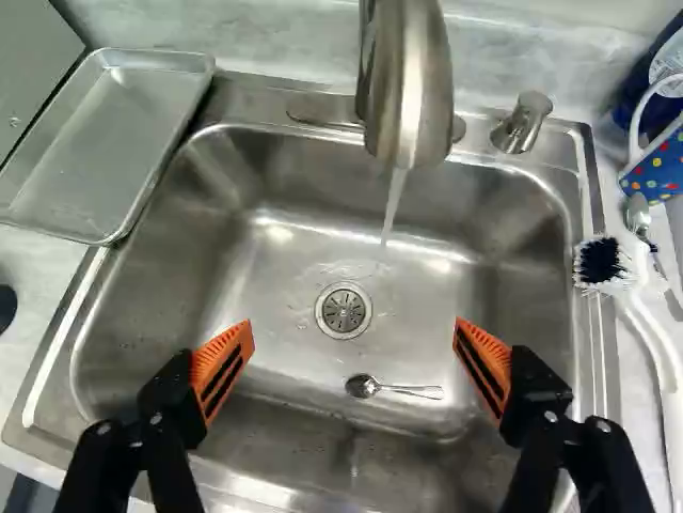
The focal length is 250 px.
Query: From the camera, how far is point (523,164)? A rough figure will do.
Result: 346 mm.
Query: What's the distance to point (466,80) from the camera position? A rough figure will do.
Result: 367 mm.
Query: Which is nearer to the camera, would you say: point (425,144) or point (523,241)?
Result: Point (425,144).
